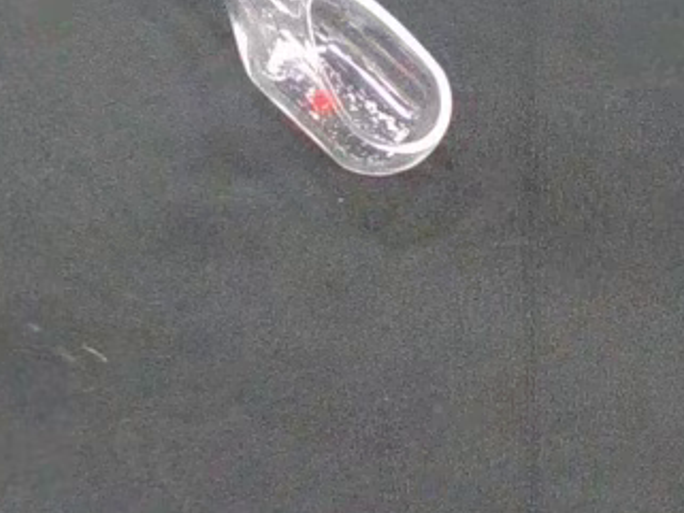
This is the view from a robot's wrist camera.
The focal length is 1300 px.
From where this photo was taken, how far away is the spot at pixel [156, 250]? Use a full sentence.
The distance between the lens and the spot at pixel [156, 250] is 298 mm.
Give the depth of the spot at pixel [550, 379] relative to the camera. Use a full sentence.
The spot at pixel [550, 379] sits 300 mm from the camera.
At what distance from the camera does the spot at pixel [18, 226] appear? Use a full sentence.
In camera coordinates, the spot at pixel [18, 226] has a depth of 294 mm.
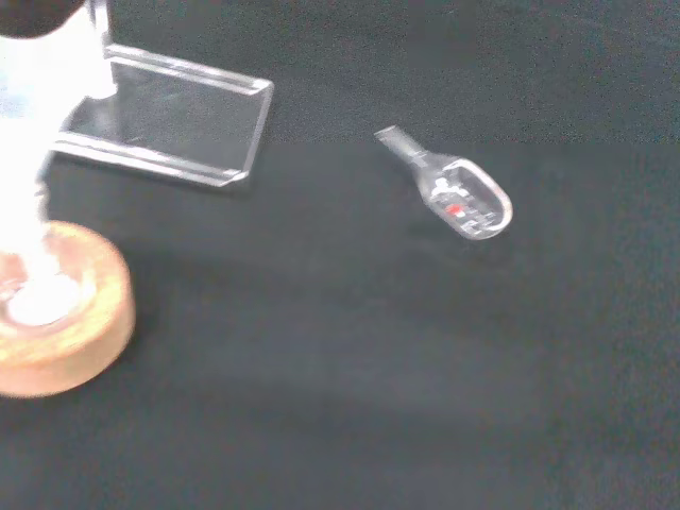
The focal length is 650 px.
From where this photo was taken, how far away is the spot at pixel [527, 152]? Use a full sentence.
The distance between the lens and the spot at pixel [527, 152] is 467 mm.
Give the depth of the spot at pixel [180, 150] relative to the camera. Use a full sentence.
The spot at pixel [180, 150] sits 397 mm from the camera.
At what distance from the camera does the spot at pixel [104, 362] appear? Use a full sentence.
In camera coordinates, the spot at pixel [104, 362] has a depth of 299 mm.
